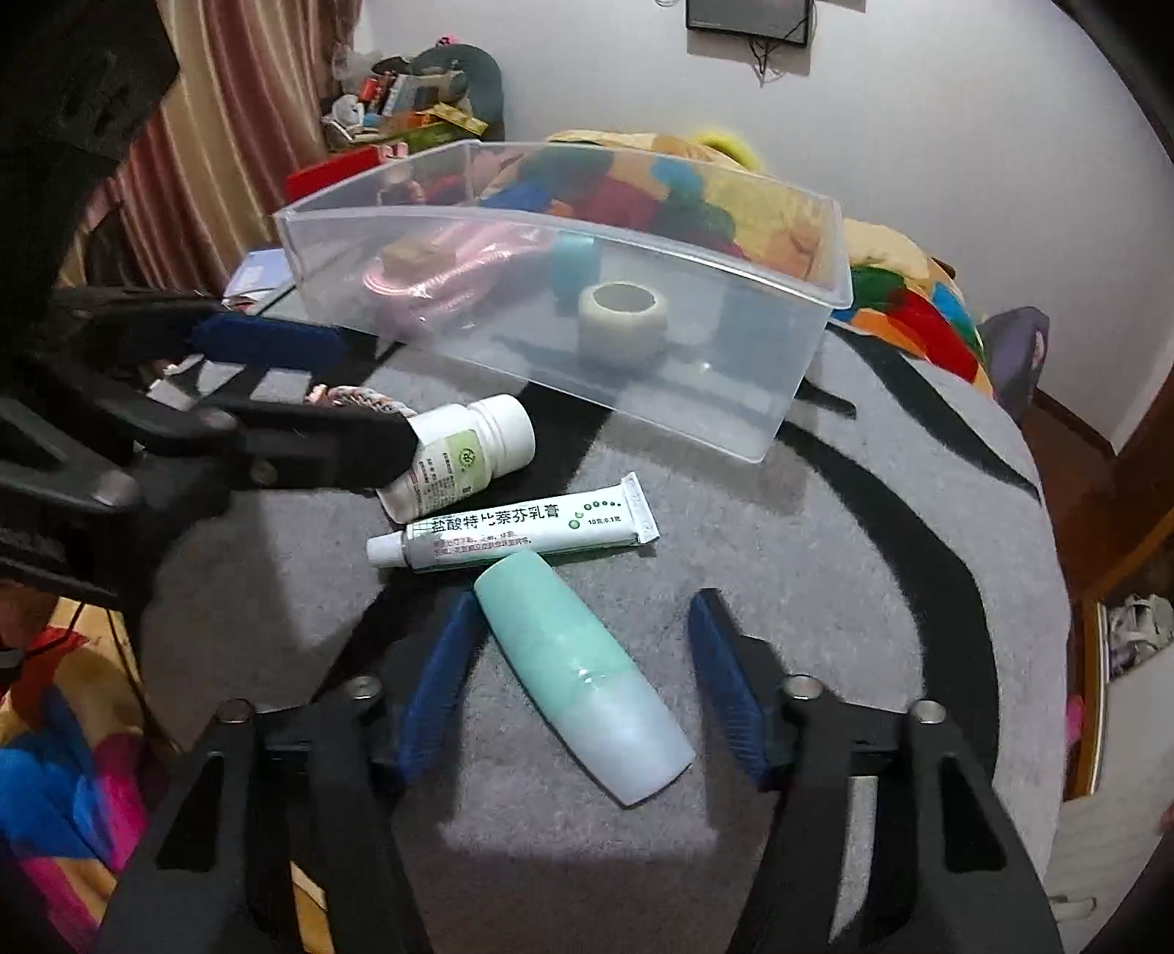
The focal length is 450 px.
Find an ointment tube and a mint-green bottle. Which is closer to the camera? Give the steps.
Ointment tube: pixel (515, 531), depth ≈ 12.4 cm
Mint-green bottle: pixel (587, 675), depth ≈ 9.7 cm
Compare the depths: 9.7 < 12.4
Closer: mint-green bottle
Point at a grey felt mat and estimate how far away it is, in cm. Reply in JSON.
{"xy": [845, 585], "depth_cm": 12.3}
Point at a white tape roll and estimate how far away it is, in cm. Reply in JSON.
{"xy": [622, 315], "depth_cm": 13.7}
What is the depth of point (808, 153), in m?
1.072
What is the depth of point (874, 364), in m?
0.202
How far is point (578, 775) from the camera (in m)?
0.093
